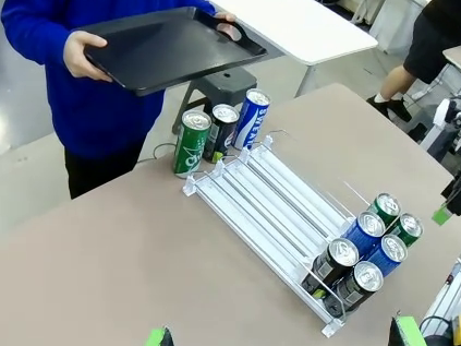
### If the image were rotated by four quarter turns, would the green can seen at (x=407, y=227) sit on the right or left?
right

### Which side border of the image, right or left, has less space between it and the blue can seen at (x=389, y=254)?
right

